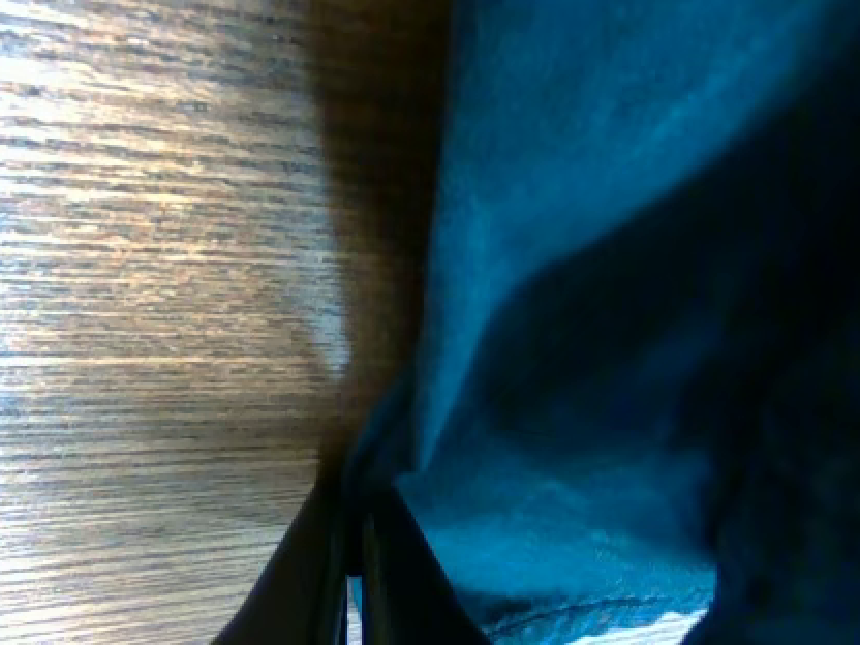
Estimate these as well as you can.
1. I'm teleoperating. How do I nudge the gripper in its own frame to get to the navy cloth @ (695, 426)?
2.2 inches to the right, 0.1 inches up, 0.6 inches forward
